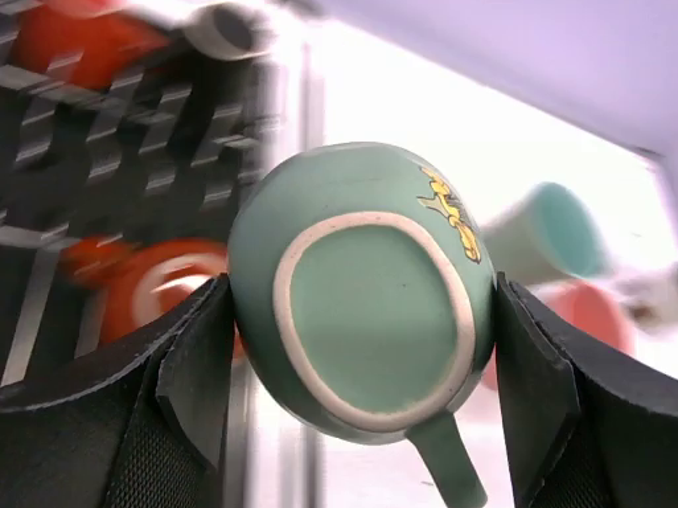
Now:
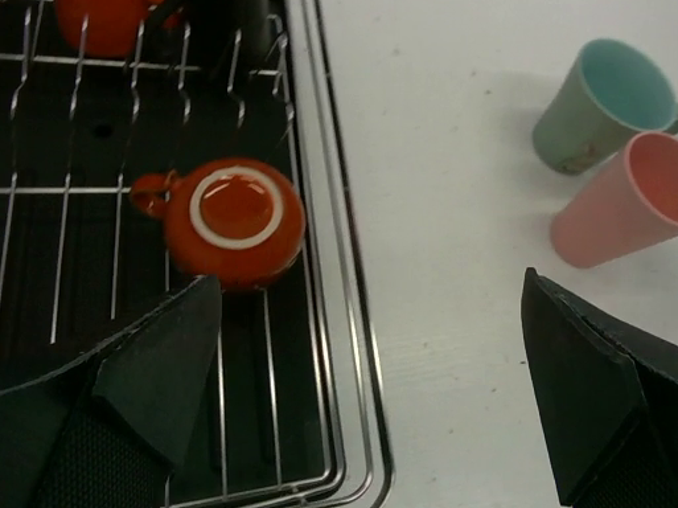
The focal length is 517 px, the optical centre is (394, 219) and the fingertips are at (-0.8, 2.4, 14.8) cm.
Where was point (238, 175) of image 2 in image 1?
[199, 267]
